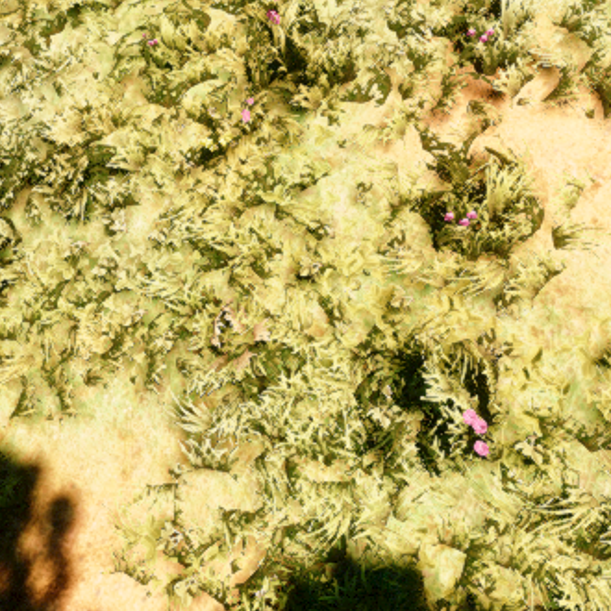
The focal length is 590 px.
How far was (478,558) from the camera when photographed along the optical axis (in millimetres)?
3081

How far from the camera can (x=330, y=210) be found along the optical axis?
3.44 m

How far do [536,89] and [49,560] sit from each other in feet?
12.6

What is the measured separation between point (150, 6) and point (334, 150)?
5.43 ft

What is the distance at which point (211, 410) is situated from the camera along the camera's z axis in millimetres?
3443

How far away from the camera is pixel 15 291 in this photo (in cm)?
376

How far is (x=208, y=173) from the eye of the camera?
3.49 m

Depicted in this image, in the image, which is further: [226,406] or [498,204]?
[226,406]

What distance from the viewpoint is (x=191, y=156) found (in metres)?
3.53

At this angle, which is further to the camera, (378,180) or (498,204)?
(378,180)

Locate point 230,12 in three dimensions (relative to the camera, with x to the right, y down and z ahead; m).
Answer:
(-0.51, -1.97, 3.69)

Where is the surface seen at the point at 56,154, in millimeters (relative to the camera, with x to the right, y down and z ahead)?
(-1579, -964, 3596)

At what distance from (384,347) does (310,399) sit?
58cm

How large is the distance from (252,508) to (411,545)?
2.71 feet

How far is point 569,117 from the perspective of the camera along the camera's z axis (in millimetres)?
3319

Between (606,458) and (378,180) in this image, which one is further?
(378,180)

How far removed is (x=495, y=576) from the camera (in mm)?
3097

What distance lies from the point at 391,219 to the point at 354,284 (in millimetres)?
424

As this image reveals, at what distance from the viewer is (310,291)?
337cm

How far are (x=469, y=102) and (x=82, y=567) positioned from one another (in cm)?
342

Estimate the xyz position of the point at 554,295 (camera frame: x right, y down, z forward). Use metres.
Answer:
(1.30, -0.08, 3.18)
